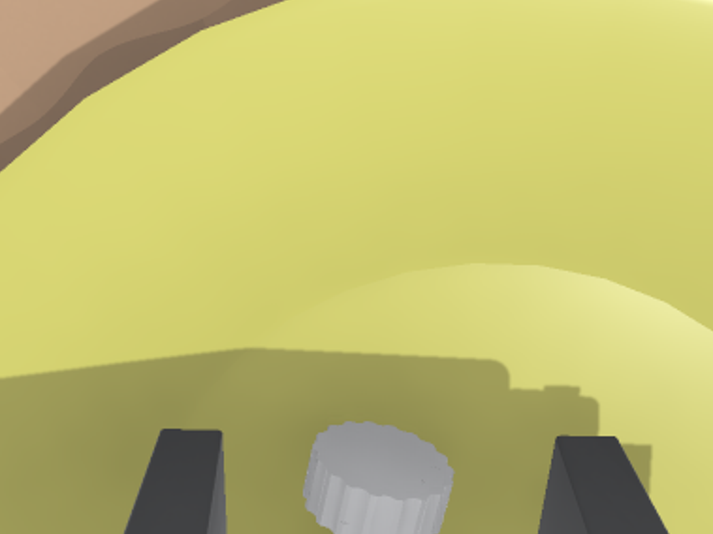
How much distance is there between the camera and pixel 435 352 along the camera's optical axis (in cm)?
12.5

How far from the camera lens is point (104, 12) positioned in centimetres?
11.6

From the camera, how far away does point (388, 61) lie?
101 mm

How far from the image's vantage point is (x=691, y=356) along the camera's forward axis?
0.125m

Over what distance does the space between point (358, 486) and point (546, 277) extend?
38 mm

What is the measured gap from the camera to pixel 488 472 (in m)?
0.131

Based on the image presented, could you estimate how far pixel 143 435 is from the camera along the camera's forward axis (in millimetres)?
128

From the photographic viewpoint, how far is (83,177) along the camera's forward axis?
104 mm

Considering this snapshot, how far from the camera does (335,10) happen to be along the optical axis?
9.6cm

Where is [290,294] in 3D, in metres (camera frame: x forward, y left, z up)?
(0.121, 0.009, -0.004)

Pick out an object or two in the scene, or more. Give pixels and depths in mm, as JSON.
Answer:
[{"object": "plate", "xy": [441, 294], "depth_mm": 123}, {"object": "bolt", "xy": [369, 508], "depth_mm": 111}]

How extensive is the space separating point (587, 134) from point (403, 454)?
49mm

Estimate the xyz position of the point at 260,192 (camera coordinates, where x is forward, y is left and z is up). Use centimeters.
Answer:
(11.0, 1.2, 0.9)
